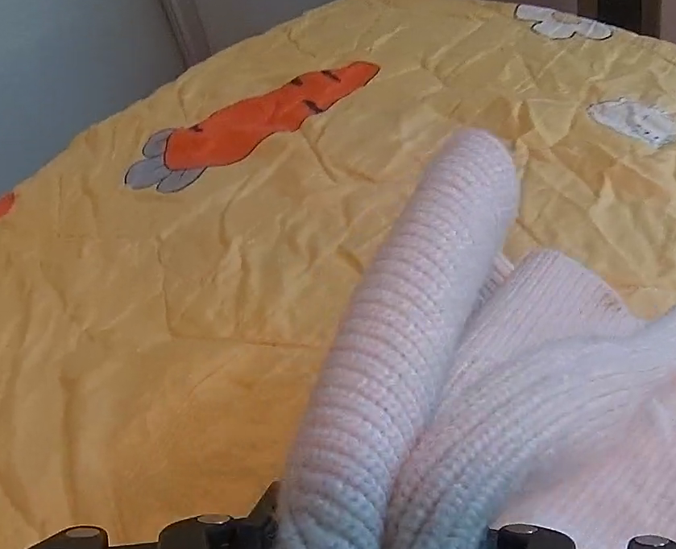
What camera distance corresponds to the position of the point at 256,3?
0.997 metres

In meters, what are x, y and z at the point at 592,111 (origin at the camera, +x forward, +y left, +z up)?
(0.396, -0.181, 0.123)

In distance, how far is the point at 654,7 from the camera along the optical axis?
0.746 m

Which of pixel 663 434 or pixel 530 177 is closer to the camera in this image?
pixel 663 434

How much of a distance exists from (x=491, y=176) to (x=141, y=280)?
0.261 metres

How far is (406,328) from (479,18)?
0.531 meters

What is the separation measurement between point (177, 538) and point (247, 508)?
0.155m

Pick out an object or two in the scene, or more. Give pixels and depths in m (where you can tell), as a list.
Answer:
- small pale pink knit sweater (657,528)
- yellow carrot-print bedspread (93,303): 0.348 m

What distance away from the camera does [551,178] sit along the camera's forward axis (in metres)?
0.351

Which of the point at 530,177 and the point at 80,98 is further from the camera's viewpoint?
the point at 80,98

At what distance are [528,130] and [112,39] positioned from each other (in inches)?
28.33

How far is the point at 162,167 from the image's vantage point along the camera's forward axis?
1.466 ft

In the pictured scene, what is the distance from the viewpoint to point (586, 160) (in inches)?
13.99

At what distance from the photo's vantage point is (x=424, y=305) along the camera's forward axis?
0.419 feet

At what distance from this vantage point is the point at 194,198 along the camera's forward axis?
1.332ft

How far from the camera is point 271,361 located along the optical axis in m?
0.287

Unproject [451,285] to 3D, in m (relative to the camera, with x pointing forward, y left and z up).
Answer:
(0.132, -0.025, -0.002)
